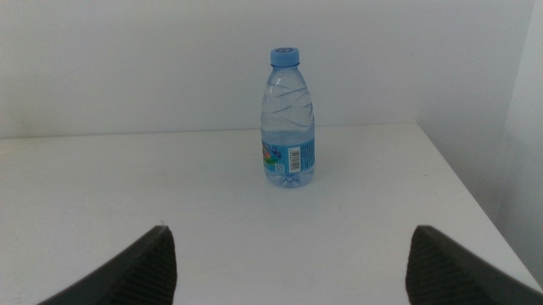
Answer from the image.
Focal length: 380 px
Can you tell how far the spot at pixel (125, 231) is from the camera?
1) 1.96m
2) 0.90m
3) 4.26m
4) 0.42m
Answer: 4
The spot at pixel (363, 143): less than 0.41m from camera?
1) Yes
2) No
Answer: 2
The spot at pixel (425, 42) vs the spot at pixel (209, 268): is the first one farther from the camera?
1) No
2) Yes
Answer: 2
Determine the distance from the spot at pixel (126, 86) to the spot at pixel (425, 42).
1) 1.30m
2) 0.47m
3) 0.78m
Answer: 2
What's the depth of the spot at pixel (68, 193) in this frame?
1) 4.65m
2) 0.49m
3) 2.20m
4) 1.04m
Answer: 2
Please determine how far apart the spot at pixel (185, 13) and the spot at pixel (209, 268) are.
1) 0.38m
2) 0.64m
Answer: 1
